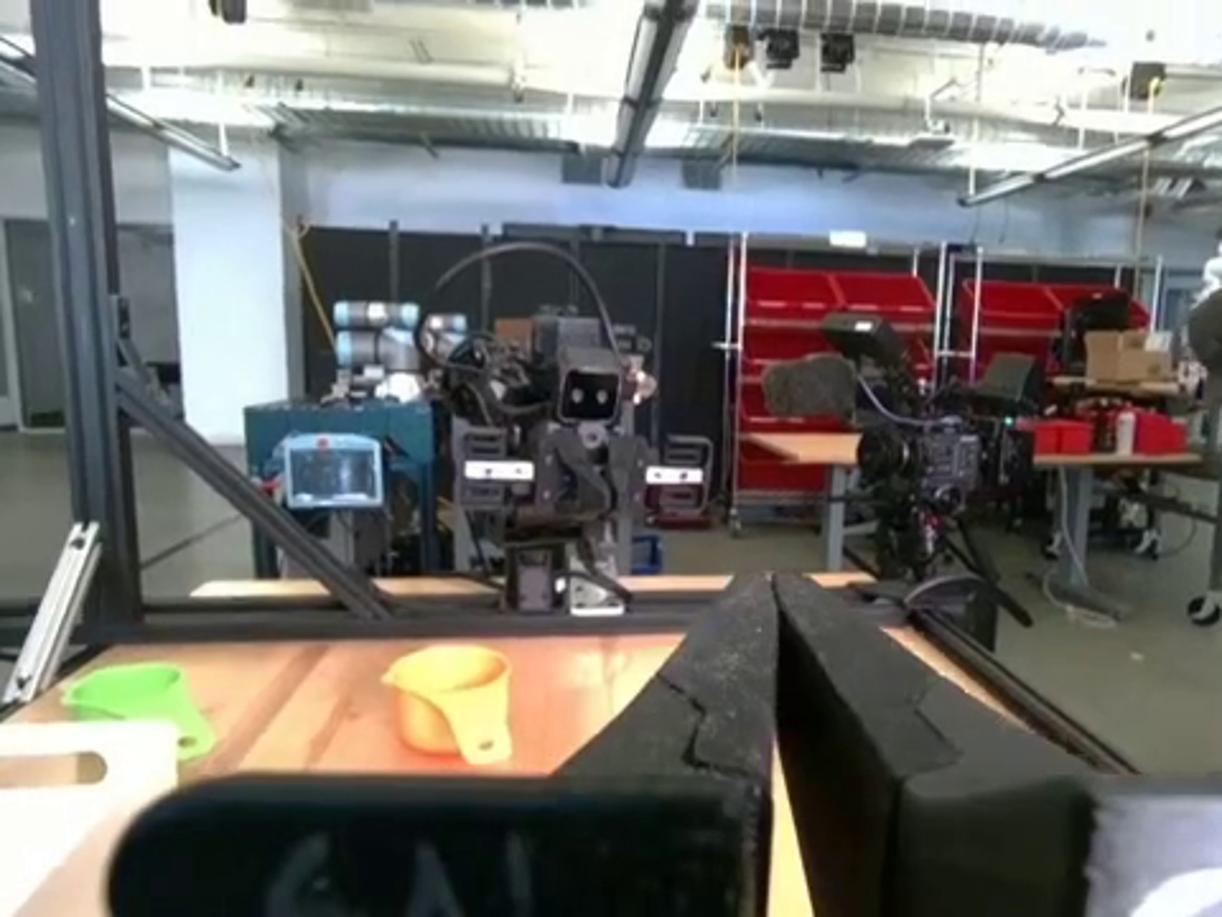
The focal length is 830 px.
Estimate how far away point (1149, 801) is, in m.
0.03
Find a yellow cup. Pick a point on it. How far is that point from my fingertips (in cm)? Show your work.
Where the fingertips would meet: pixel (762, 605), depth ≈ 10.9 cm
Yellow cup: pixel (451, 678), depth ≈ 57.3 cm
Forward = object depth - fingertip depth = 57.3 - 10.9 = 46.4 cm
Right of the fingertips ≈ -17.1 cm
Down from the fingertips ≈ 13.1 cm
Straight-line distance = √(forward² + right² + down²) = √(46.4² + (-17.1)² + 13.1²) = 51.2 cm
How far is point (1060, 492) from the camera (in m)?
3.40
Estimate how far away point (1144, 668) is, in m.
2.56
